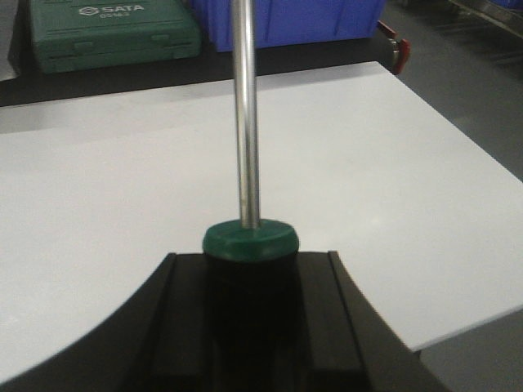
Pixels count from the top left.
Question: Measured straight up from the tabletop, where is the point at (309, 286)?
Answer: 407 millimeters

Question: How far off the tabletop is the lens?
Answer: 486 millimeters

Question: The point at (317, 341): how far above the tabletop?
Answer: 417 millimeters

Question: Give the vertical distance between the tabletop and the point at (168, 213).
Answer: 0 millimeters

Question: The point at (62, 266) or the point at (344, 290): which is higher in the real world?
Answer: the point at (344, 290)

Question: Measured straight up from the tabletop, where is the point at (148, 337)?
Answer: 414 millimeters

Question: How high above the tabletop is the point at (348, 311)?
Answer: 412 millimeters

